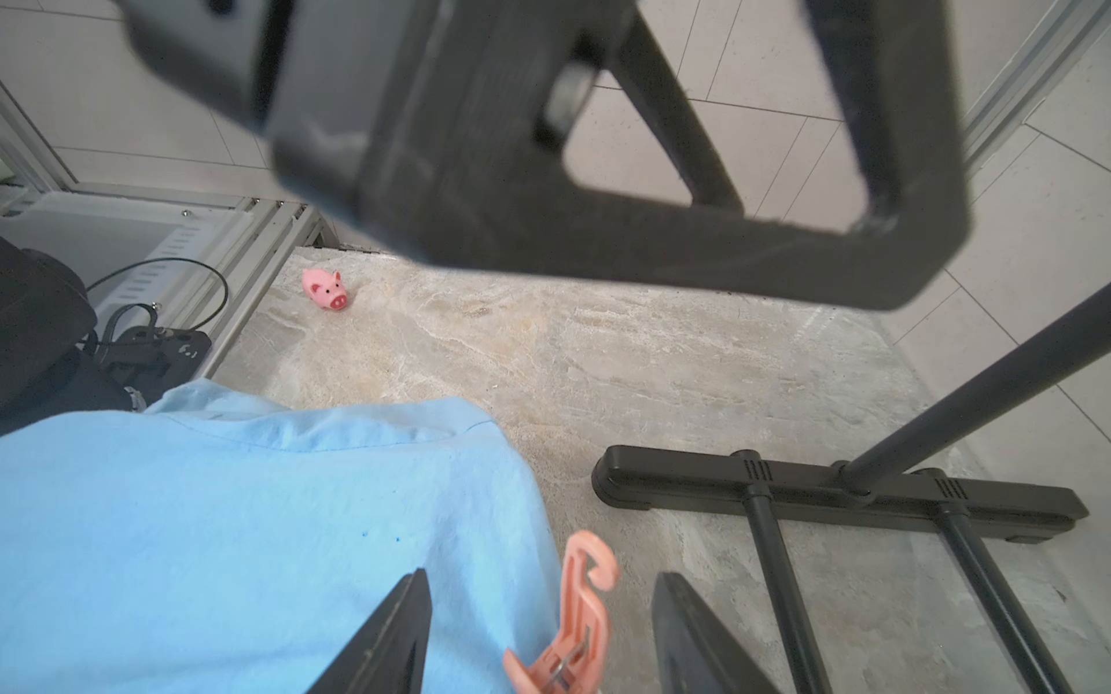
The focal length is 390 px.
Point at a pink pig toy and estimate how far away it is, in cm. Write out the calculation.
Location: (324, 288)
Opposite edges: (303, 289), (345, 289)
Apparent size = 345 - 303 = 42 px
True size ≈ 4.2 cm
Distance from the camera = focal length × true size / apparent size = 390 × 4.2 / 42 = 39.0 cm
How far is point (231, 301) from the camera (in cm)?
40.6
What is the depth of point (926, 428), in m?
0.24
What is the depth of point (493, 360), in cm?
39.4
